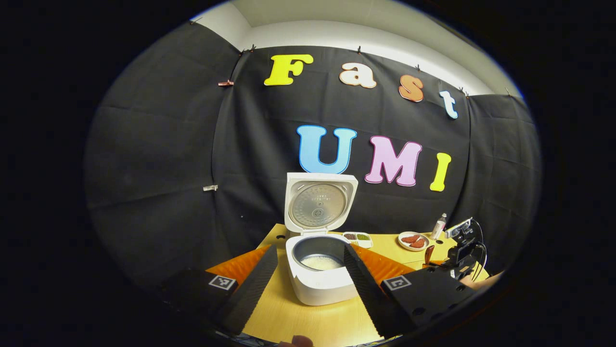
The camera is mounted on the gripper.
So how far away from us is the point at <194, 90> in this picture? about 0.503 meters
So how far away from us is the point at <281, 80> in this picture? about 0.742 meters
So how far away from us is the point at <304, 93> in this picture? about 0.758 meters
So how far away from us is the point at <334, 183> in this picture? about 0.467 meters
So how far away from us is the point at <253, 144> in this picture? about 0.820 meters
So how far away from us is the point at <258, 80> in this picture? about 0.744 meters
